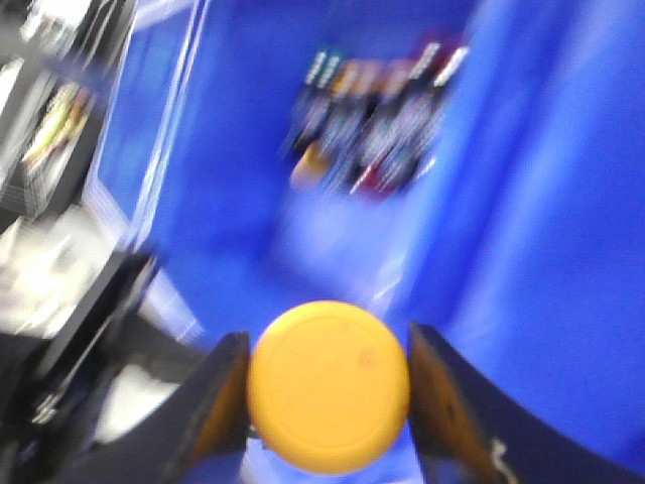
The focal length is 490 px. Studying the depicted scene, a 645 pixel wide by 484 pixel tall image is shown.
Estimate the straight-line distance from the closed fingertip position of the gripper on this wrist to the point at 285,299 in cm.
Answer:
47.3

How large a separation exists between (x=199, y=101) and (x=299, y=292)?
24.7cm

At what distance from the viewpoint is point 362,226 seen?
1.684 ft

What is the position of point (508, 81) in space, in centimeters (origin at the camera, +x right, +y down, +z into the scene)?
(7.6, -6.3, 20.9)

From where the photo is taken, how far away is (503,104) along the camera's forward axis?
8.39 inches

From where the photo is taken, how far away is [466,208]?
229mm

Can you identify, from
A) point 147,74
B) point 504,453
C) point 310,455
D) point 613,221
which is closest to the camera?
point 504,453

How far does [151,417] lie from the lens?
80 mm

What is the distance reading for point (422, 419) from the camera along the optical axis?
88 mm

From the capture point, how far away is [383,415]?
0.345 ft

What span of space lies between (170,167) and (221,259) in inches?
5.19

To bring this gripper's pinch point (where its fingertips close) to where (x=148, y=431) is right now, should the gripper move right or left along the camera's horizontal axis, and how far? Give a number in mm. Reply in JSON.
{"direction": "left", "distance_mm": 28}

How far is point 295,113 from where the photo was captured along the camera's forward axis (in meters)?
0.61

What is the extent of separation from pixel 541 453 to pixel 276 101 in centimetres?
58.0

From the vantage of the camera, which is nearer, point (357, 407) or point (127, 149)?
point (357, 407)

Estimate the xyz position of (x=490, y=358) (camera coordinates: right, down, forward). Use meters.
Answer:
(0.065, 0.051, 0.198)

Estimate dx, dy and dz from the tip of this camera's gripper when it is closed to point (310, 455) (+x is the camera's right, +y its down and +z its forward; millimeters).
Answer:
(-4, 15, -14)

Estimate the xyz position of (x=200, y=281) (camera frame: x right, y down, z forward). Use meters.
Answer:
(-0.145, 0.057, 0.566)

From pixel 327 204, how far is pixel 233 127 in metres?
0.15

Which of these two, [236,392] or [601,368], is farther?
[601,368]

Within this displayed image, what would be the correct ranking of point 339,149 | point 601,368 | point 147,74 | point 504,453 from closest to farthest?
point 504,453 → point 601,368 → point 339,149 → point 147,74

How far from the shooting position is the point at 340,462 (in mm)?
103

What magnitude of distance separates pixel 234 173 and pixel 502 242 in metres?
0.46

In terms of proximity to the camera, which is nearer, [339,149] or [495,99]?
[495,99]

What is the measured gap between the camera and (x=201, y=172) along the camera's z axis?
584 mm

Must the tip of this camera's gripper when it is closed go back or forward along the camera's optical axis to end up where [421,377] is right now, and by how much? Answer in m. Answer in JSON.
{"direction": "back", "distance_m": 0.028}

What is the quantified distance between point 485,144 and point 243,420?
0.569 ft
